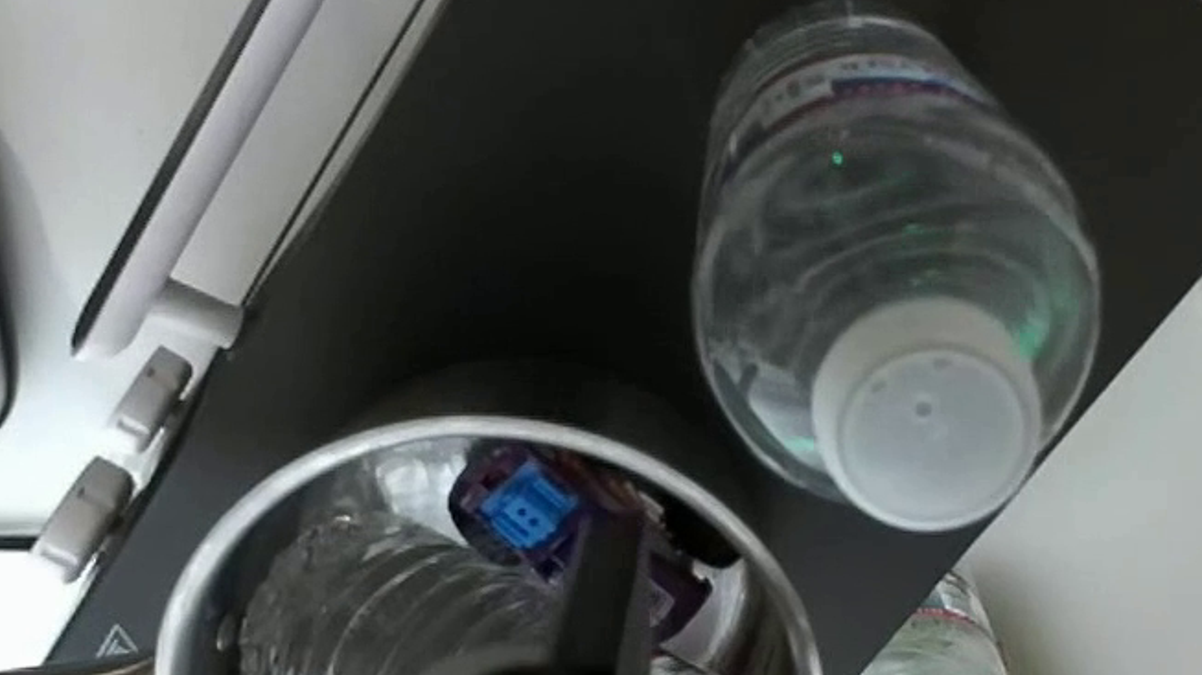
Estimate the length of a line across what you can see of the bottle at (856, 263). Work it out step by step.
True size ≈ 6.1 cm
Edge pixels: (696, 247), (1101, 288)
Size in pixels = √((1101 - 696)² + (288 - 247)²) = 407 px
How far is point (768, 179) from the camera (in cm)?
19.8
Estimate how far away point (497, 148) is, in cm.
33.7
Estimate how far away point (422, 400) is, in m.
0.315
